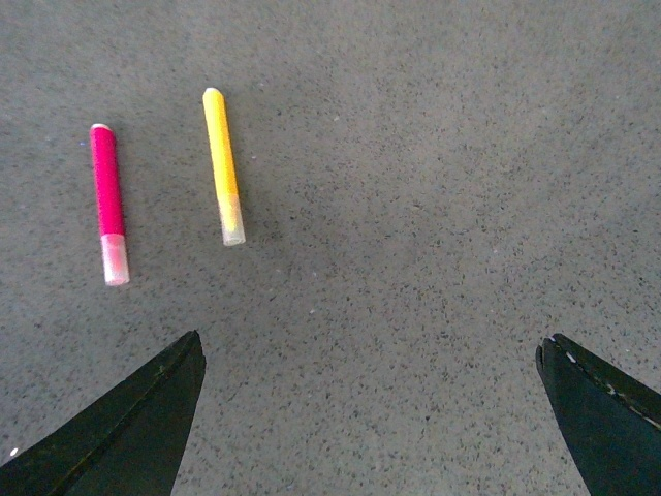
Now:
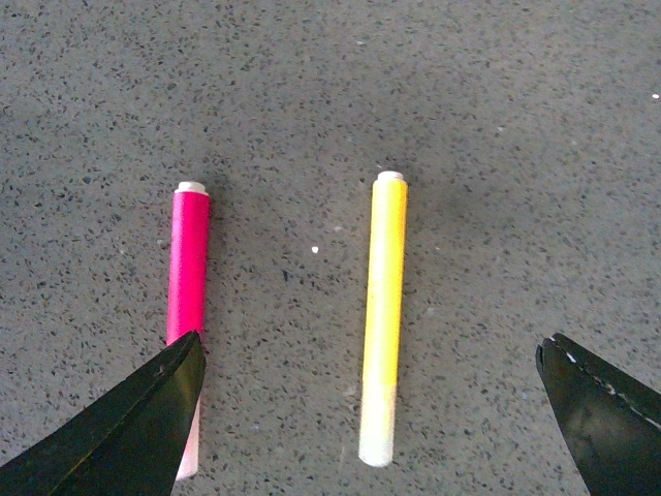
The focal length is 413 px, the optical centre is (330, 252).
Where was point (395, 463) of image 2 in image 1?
[250, 246]
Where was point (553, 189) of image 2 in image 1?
[310, 77]
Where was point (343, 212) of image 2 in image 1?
[193, 121]
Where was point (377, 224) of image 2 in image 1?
[210, 118]
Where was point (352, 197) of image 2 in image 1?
[197, 113]
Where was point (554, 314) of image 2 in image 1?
[326, 139]
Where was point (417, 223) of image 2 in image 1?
[237, 115]
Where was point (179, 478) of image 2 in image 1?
[118, 287]
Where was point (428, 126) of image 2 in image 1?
[233, 67]
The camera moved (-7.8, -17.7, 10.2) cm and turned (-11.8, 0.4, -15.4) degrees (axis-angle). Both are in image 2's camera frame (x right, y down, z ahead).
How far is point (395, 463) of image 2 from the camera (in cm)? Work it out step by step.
Same point in image 1: (250, 246)
Lens distortion: small
Corrected for the turn = (250, 246) rotated by (11.8, -0.4, 15.4) degrees = (261, 138)
Shift in y = 138 − 463 = -325 px
Pixels from centre = 138 − 252 = -114 px
Depth = (focal length × move down − pixels from centre × move ahead) / shift = (413 × (-17.7) − (-114) × 10.2) / (-325) = (-7310.1 − (-1162.8)) / (-325) = -6147.3 / (-325) = 18.9 cm
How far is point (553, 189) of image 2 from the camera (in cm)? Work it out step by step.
Same point in image 1: (310, 77)
Lens distortion: small
Corrected for the turn = (310, 77) rotated by (11.8, -0.4, 15.4) degrees = (370, -33)
Shift in y = -33 − 189 = -222 px
Pixels from centre = -33 − 252 = -285 px
Depth = (focal length × move down − pixels from centre × move ahead) / shift = (413 × (-17.7) − (-285) × 10.2) / (-222) = (-7310.1 − (-2907)) / (-222) = -4403.1 / (-222) = 19.8 cm
